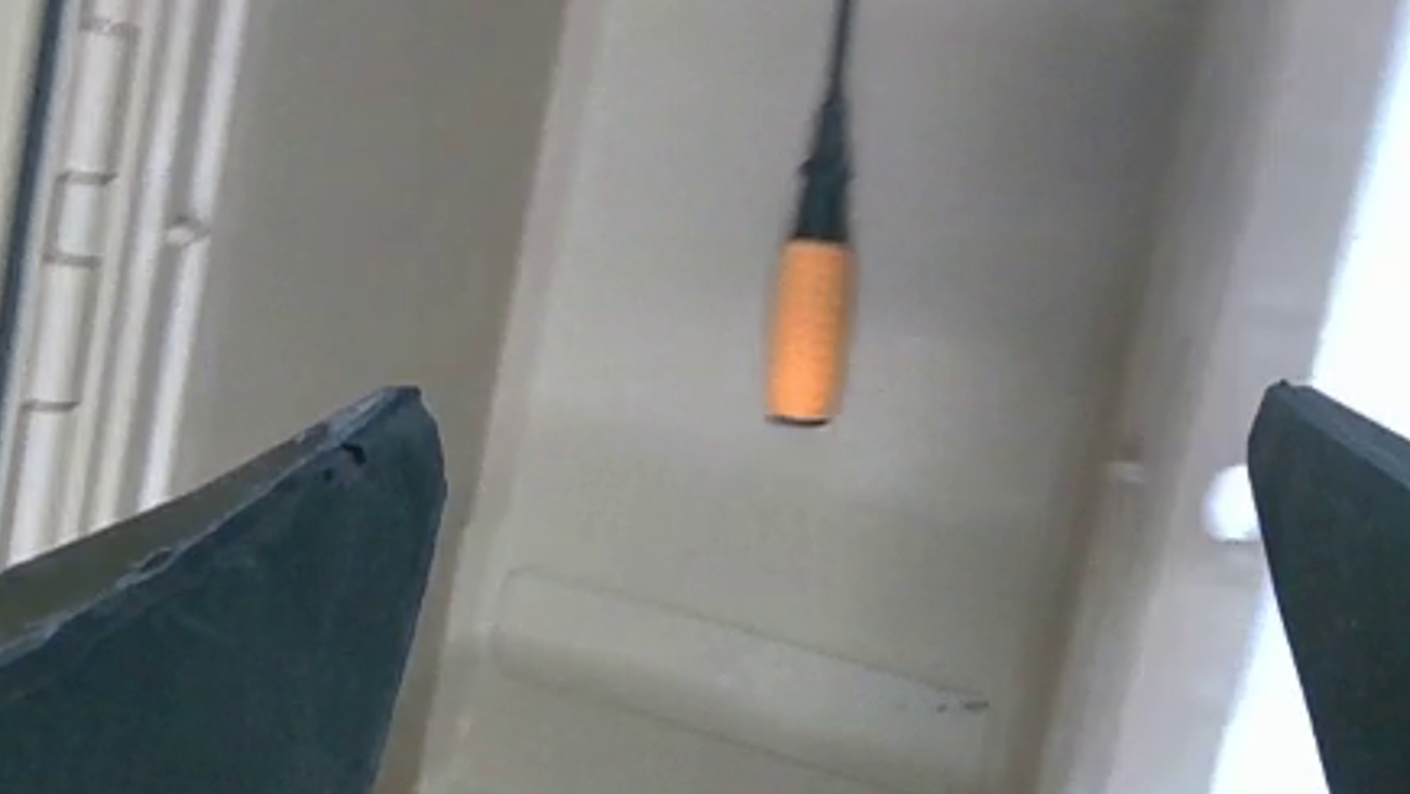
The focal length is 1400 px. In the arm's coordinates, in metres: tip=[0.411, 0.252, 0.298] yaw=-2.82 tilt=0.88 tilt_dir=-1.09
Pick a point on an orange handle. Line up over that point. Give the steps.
Orange handle: pixel (805, 361)
Spot straight below the gripper: (1034, 288)
Gap right in the picture ≈ -0.066 m
Gap up in the picture ≈ -0.021 m
Picture right, in the arm's axes = (cos(yaw), sin(yaw)) = (cos(-2.82), sin(-2.82)) = (-0.949, -0.316)
Picture up, in the arm's axes = (-sin(yaw), cos(yaw)) = (0.316, -0.949)
Move = gap right * picture right + gap up * picture up = -0.066 * (-0.949, -0.316) + (-0.021) * (0.316, -0.949) = (0.056, 0.041) m
New position = tip + move = (0.411, 0.252) + (0.056, 0.041) = (0.467, 0.293) m
Distance to move = sqrt(0.056^2 + 0.041^2) = 0.069 m
Already lined up (within 0.02 m)? 0.069 >= 0.02, so no
